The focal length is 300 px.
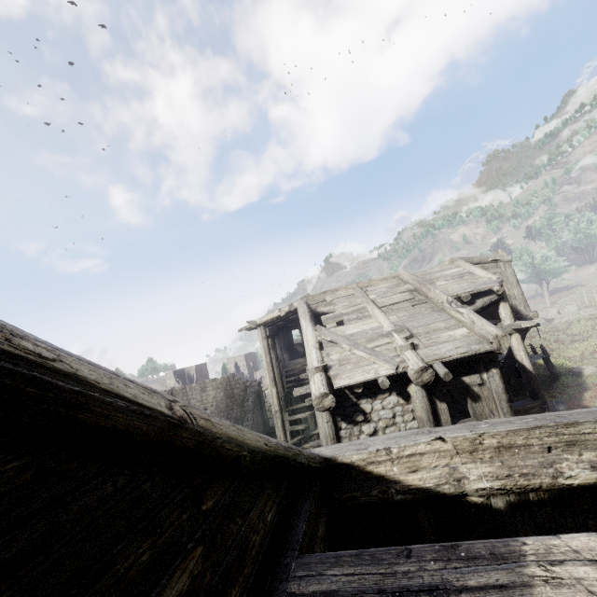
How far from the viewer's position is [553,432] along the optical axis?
3754mm

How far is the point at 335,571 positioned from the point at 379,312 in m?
8.81

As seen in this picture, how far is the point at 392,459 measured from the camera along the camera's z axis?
13.4 ft

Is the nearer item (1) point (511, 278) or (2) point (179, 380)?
(1) point (511, 278)

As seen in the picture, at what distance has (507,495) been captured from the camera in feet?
12.9

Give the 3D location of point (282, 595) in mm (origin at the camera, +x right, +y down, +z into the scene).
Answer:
(-117, 2138, 2148)

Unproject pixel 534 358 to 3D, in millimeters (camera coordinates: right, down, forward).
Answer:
(16463, 4189, 20781)

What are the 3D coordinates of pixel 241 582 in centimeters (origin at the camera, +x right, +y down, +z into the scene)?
(-38, 189, 199)

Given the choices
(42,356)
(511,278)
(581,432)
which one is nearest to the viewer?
(42,356)

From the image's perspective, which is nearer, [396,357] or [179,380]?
[396,357]

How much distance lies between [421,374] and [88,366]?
7.41 meters

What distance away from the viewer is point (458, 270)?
1238 centimetres

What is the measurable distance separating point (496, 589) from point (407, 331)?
24.5 feet

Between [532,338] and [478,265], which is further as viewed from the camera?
[532,338]

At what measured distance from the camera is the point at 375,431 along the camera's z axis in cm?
798

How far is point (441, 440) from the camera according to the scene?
3.98m

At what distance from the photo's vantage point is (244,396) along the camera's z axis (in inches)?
1277

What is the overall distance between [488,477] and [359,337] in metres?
5.89

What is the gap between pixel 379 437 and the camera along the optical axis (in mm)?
4465

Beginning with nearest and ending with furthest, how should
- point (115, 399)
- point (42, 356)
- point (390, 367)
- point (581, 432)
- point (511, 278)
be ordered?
1. point (42, 356)
2. point (115, 399)
3. point (581, 432)
4. point (390, 367)
5. point (511, 278)

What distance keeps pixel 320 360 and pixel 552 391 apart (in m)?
18.7

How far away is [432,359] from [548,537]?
5.76 m

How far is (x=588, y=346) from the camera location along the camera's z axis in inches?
926
